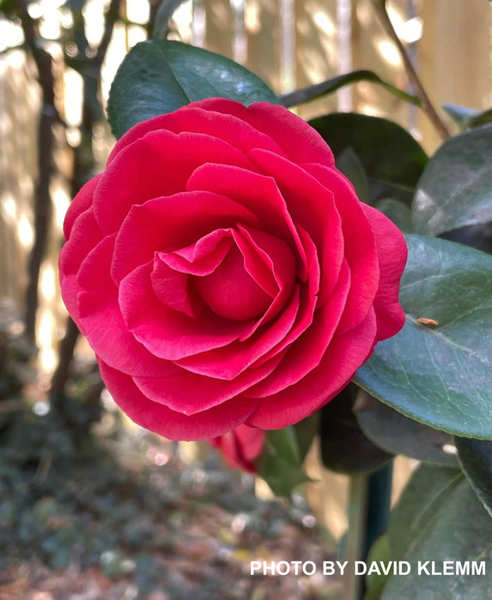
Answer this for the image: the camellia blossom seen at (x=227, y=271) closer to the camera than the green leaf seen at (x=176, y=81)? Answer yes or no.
Yes

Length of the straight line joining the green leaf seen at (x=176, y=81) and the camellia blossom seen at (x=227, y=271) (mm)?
Between the green leaf seen at (x=176, y=81) and the camellia blossom seen at (x=227, y=271), the distance is 88 millimetres.

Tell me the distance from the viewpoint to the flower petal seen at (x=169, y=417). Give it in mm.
From where the picture was taken, the flower petal seen at (x=169, y=417) is about 234 millimetres away.

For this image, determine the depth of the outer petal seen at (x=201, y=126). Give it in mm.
Along the camera's viewing axis, the outer petal seen at (x=201, y=126) is 234 millimetres out.

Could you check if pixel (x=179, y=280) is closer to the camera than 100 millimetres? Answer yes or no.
No

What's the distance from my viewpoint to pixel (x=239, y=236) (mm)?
The camera is separated from pixel (x=239, y=236) by 234 millimetres.

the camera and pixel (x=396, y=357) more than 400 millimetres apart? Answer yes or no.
No

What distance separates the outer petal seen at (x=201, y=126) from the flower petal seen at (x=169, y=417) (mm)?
The distance separating the outer petal seen at (x=201, y=126) and the flower petal seen at (x=169, y=417) is roughly 78 millimetres.

